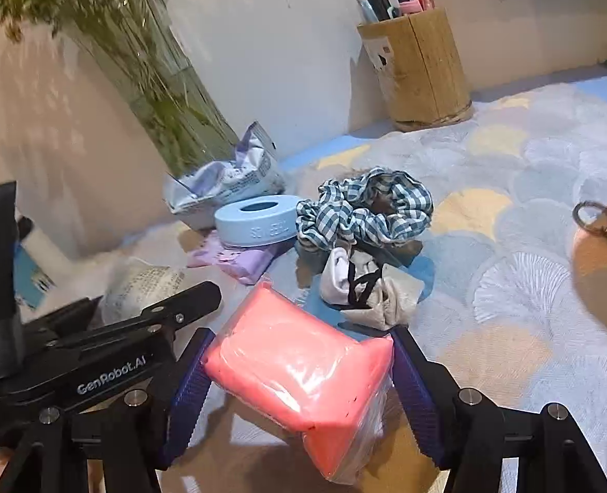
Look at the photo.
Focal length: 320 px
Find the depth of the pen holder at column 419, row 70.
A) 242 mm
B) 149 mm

A) 242 mm

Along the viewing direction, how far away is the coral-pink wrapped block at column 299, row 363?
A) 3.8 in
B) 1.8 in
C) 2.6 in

A) 3.8 in

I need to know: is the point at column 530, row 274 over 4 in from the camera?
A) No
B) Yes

B) Yes

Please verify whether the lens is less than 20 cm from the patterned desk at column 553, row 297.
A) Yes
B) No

A) Yes

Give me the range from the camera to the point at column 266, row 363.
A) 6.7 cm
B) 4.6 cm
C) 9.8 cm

C) 9.8 cm

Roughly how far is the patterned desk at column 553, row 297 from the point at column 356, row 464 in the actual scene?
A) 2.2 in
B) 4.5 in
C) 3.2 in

B) 4.5 in

